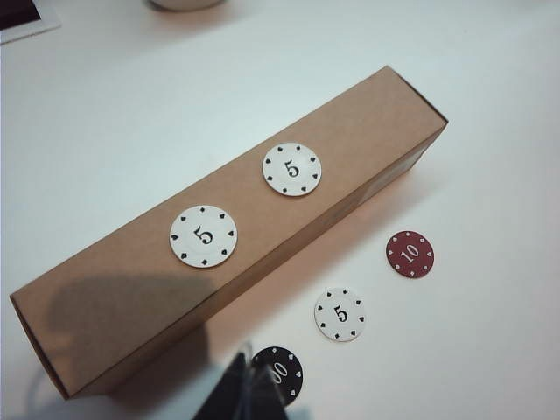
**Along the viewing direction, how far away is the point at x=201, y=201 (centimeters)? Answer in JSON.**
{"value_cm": 24.2}

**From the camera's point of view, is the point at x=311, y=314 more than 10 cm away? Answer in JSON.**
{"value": true}

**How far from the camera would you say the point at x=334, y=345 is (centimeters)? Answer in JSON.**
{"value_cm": 28.7}

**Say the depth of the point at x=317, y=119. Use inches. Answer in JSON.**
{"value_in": 10.8}

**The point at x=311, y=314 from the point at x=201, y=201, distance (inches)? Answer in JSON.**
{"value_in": 4.7}

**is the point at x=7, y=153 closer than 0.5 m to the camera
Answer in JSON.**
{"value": true}

